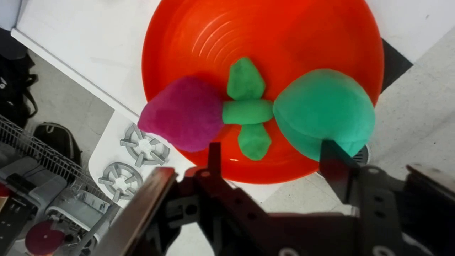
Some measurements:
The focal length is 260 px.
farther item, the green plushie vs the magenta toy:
the magenta toy
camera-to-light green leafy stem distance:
21 centimeters
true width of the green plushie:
6 centimeters
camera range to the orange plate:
20 centimeters
